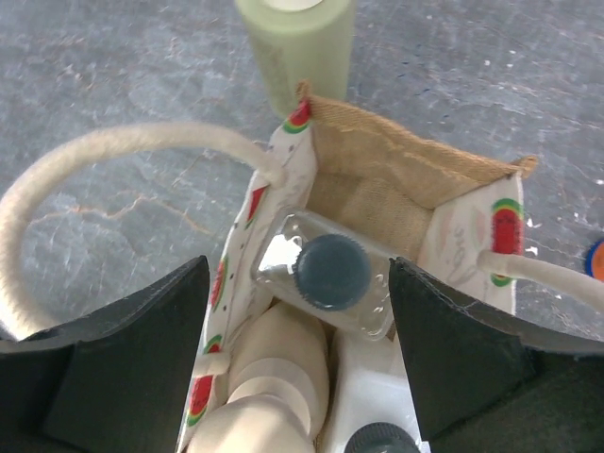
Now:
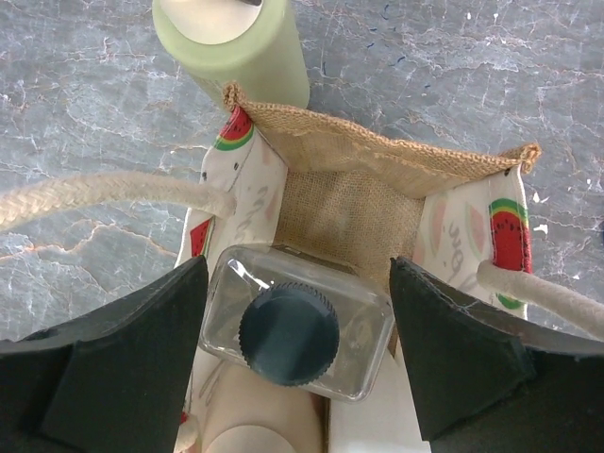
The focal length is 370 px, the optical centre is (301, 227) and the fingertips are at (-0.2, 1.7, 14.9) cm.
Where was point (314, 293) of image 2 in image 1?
[350, 240]
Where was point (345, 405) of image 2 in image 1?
[361, 340]
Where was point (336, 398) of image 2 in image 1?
[354, 334]
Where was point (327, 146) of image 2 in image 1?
[362, 148]
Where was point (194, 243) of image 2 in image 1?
[253, 203]
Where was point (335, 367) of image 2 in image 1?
[361, 307]
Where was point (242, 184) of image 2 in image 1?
[291, 165]
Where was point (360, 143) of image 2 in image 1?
[396, 142]
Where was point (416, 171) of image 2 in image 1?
[435, 173]
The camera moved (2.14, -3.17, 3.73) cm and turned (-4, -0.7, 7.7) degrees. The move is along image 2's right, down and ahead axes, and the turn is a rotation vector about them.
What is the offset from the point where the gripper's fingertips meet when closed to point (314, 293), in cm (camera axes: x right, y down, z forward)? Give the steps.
In image 1: (350, 240)
Lens distortion: small
With the camera's turn undone = (350, 240) rotated by (4, 0.7, -7.7) degrees = (354, 207)
Shift in y = 207 - 293 = -86 px
Pixels from centre = 207 - 227 = -20 px
Depth = (focal length * move down - pixels from centre * move ahead) / shift = (370 * (-3.17) - (-20) * 3.73) / (-86) = (-1172.9 - (-74.6)) / (-86) = -1098.3 / (-86) = 12.8 cm
Right of the camera = (x - centre x) * depth / focal length = (314 - 301) * 12.8 / 370 = 0.4 cm
Down from the camera = (y - centre y) * depth / focal length = (293 - 227) * 12.8 / 370 = 2.3 cm
From the fingertips = (right, down, depth) - fingertips = (0.4, 2.3, 12.8) - (-0.2, 1.7, 14.9) = (0.6, 0.6, -2.1) cm
Between the fingers? maybe
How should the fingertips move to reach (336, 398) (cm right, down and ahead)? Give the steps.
In image 1: (354, 334)
Lens distortion: small
With the camera's turn undone = (354, 334) rotated by (4, 0.7, -7.7) degrees = (370, 299)
Shift in y = 299 - 398 = -99 px
Pixels from centre = 299 - 227 = 72 px
Depth = (focal length * move down - pixels from centre * move ahead) / shift = (370 * (-3.17) - 72 * 3.73) / (-99) = (-1172.9 - 268.56) / (-99) = -1441.46 / (-99) = 14.6 cm
Right of the camera = (x - centre x) * depth / focal length = (336 - 301) * 14.6 / 370 = 1.4 cm
Down from the camera = (y - centre y) * depth / focal length = (398 - 227) * 14.6 / 370 = 6.7 cm
From the fingertips = (right, down, depth) - fingertips = (1.4, 6.7, 14.6) - (-0.2, 1.7, 14.9) = (1.6, 5.0, -0.3) cm
Between the fingers? no
